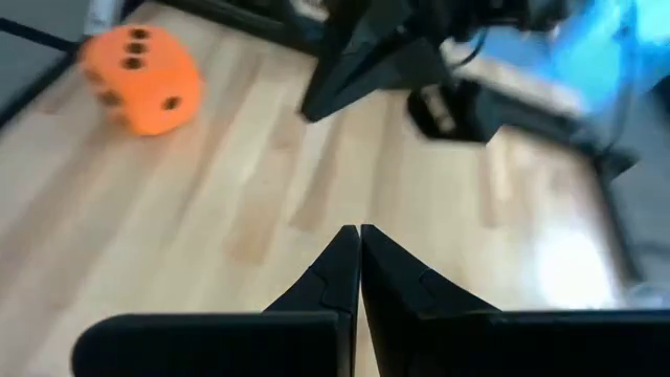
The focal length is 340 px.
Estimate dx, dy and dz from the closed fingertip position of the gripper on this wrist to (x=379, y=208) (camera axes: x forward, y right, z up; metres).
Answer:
(0.292, 0.044, -0.006)

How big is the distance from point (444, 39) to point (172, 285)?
28.2 centimetres

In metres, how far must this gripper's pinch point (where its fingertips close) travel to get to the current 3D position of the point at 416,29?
0.140

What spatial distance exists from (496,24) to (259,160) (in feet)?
0.902

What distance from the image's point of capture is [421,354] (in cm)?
5.6

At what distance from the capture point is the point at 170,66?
32.7 centimetres

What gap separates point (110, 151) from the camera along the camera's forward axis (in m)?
0.345

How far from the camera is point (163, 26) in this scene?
1.537ft

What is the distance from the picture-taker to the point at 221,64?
45.9cm

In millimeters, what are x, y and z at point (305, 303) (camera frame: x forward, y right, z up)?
(61, -5, -21)

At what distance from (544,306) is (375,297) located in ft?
1.310

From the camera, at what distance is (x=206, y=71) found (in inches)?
17.48

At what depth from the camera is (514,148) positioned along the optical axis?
1.782 ft

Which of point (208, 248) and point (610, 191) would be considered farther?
point (610, 191)

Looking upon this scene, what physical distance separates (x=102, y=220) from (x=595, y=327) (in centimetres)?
36.0

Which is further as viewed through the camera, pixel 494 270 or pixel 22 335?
pixel 494 270

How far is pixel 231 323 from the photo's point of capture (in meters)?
0.036

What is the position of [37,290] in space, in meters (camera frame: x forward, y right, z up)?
(0.264, -0.231, -0.080)

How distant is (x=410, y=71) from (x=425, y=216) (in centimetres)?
25.1

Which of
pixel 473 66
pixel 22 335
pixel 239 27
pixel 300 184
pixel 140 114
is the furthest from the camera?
pixel 473 66

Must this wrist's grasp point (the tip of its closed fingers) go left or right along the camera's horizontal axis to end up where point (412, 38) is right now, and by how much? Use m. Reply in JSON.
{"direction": "right", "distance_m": 0.034}

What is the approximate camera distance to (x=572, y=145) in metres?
0.568

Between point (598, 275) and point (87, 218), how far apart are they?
58.9 centimetres

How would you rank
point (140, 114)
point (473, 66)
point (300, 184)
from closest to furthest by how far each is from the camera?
point (140, 114), point (300, 184), point (473, 66)

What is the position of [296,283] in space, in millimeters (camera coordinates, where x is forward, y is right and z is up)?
(69, -7, -19)

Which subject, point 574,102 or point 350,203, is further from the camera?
point 574,102

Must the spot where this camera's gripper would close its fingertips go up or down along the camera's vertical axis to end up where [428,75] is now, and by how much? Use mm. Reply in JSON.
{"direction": "up", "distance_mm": 84}
